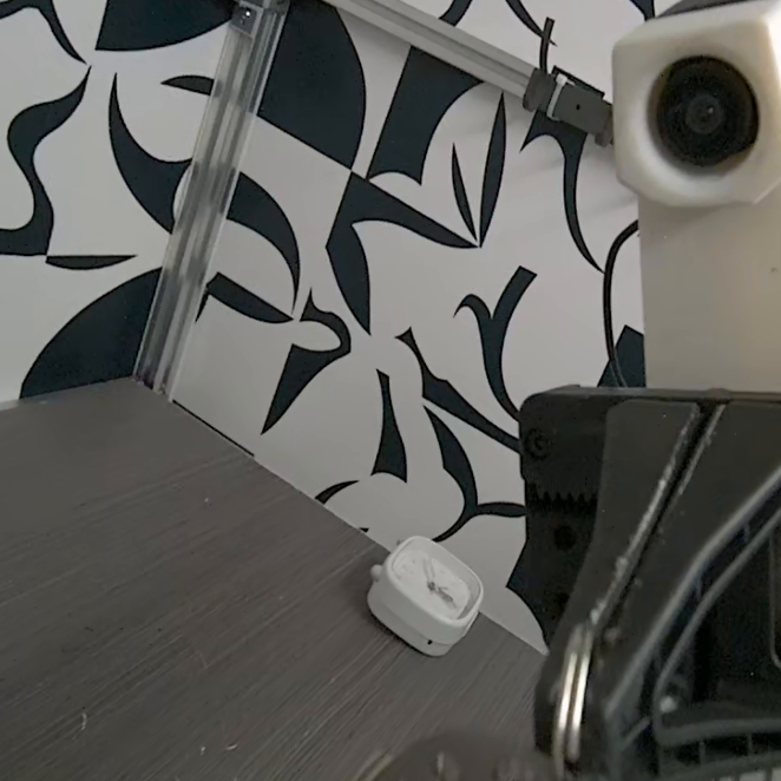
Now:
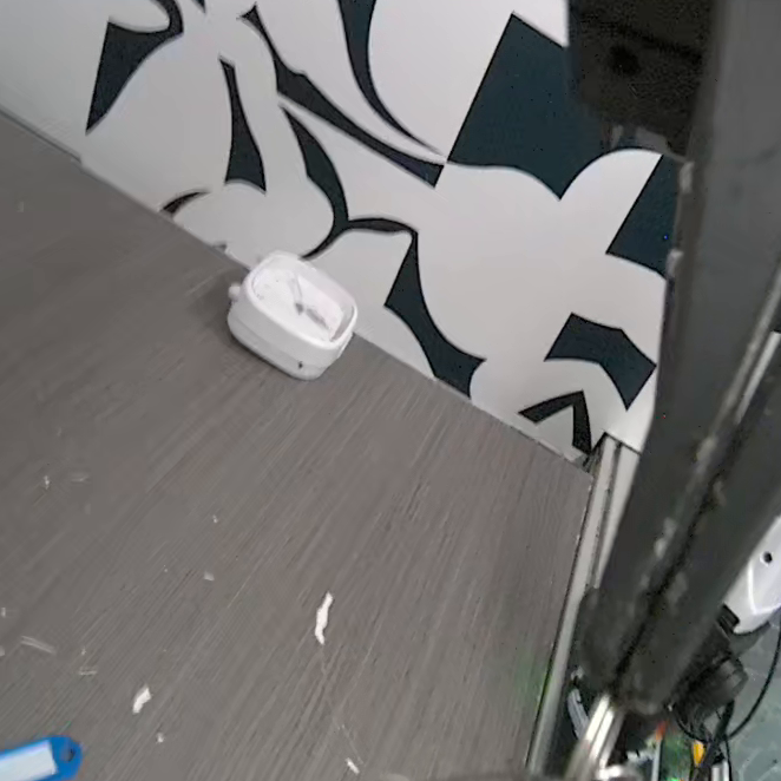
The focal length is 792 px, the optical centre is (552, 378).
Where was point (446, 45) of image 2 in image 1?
[566, 355]
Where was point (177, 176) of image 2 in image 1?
[332, 468]
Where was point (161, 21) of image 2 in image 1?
[333, 343]
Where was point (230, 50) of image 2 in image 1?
[386, 363]
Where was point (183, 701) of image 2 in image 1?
out of view
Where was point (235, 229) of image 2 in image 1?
[378, 514]
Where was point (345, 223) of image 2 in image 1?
[474, 508]
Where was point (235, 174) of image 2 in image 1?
[381, 465]
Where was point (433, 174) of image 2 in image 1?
hidden
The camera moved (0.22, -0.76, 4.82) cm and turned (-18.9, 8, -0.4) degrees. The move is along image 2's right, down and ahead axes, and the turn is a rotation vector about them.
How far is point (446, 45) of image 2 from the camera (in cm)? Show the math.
In image 1: (566, 355)
Lens distortion: small, but non-square pixels can throw off triangulation
Depth ≈ 67.8 cm
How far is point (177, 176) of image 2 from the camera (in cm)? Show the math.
In image 1: (332, 468)
Lens distortion: small, but non-square pixels can throw off triangulation
Depth ≈ 77.7 cm
